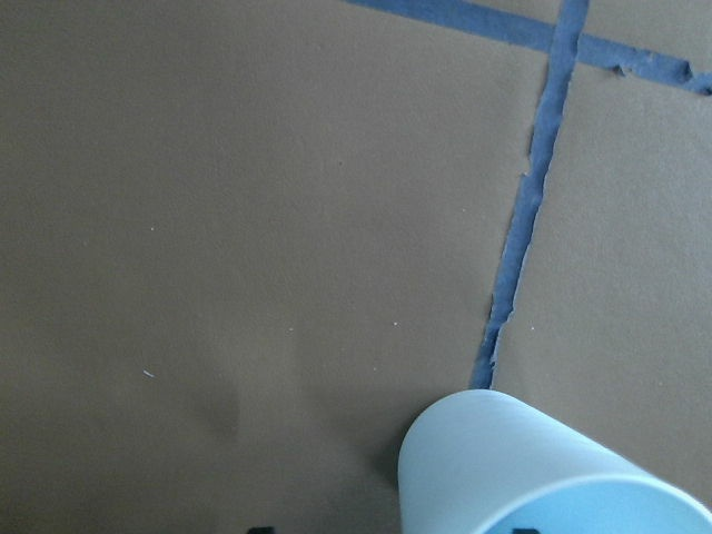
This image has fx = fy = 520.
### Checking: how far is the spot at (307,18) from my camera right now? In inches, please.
6.8 inches

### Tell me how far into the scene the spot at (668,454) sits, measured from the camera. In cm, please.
20.4 centimetres

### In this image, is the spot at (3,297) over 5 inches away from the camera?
yes

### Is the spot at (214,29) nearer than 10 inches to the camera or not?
yes

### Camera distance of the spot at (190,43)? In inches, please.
6.7 inches

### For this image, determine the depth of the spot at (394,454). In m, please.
0.193 metres

